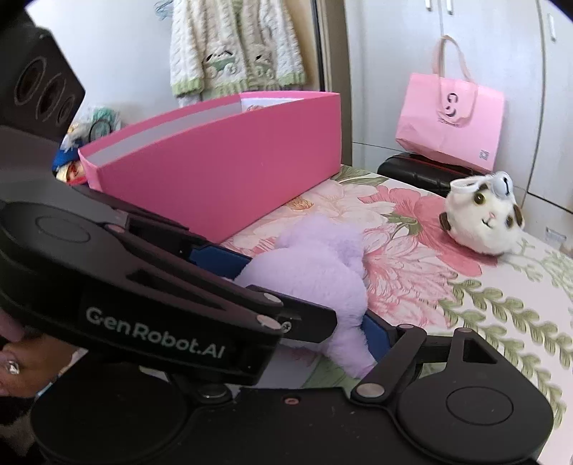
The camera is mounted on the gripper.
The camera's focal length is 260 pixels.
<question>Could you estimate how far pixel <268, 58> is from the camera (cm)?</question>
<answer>About 87.8 centimeters from the camera.</answer>
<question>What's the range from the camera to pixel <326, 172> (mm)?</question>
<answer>That's 325 millimeters.</answer>
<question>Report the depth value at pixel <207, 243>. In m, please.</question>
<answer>It's 0.152 meters away.</answer>
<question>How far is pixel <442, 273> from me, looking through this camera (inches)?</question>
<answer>About 7.5 inches.</answer>
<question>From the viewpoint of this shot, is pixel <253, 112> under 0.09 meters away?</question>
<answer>No</answer>
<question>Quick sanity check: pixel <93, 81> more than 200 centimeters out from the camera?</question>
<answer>No</answer>
